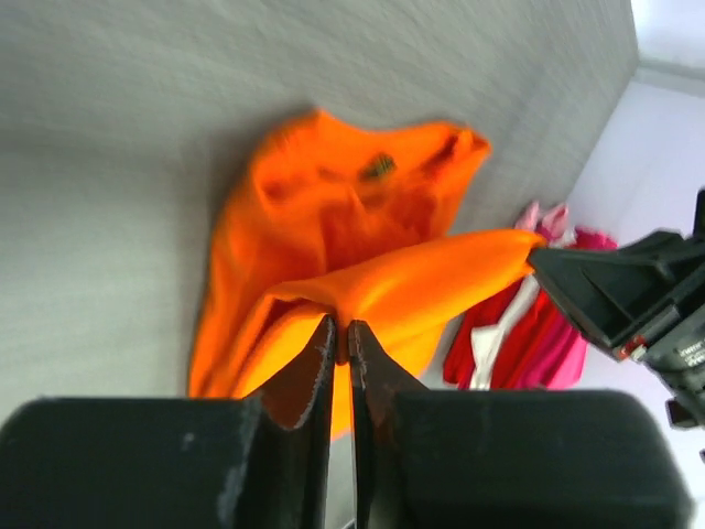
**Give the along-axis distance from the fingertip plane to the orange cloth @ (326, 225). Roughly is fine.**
about 8 centimeters

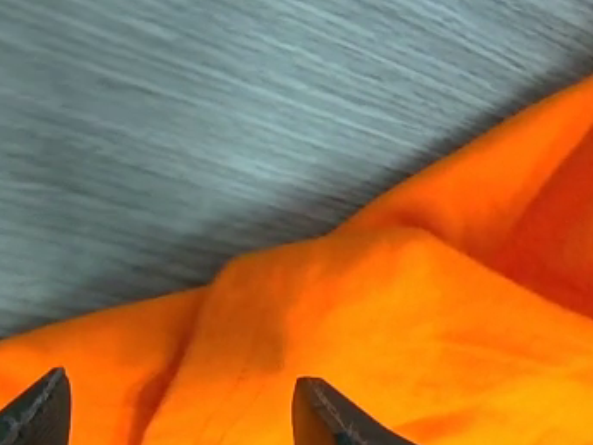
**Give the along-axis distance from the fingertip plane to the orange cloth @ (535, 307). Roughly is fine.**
about 2 centimeters

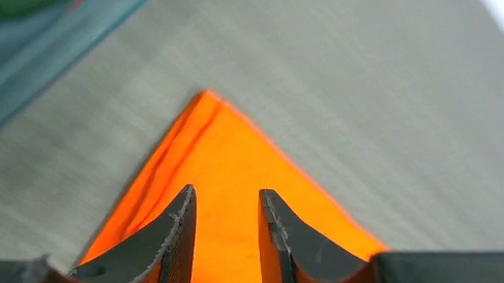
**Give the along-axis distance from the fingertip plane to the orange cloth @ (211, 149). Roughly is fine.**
about 8 centimeters

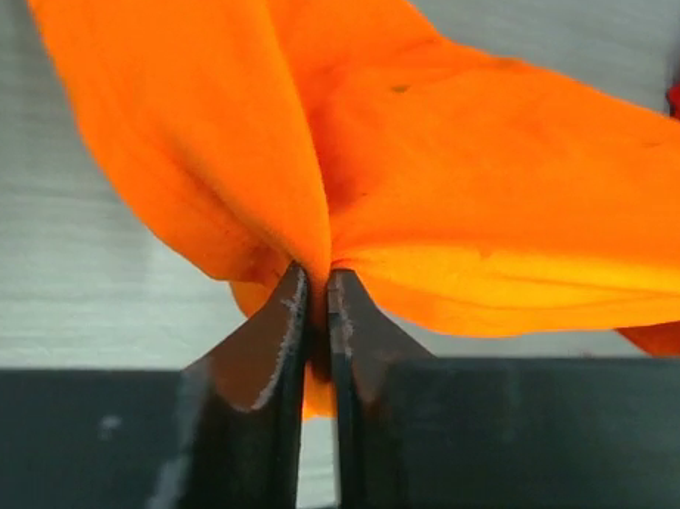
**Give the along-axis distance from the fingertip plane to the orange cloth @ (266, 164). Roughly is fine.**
about 4 centimeters

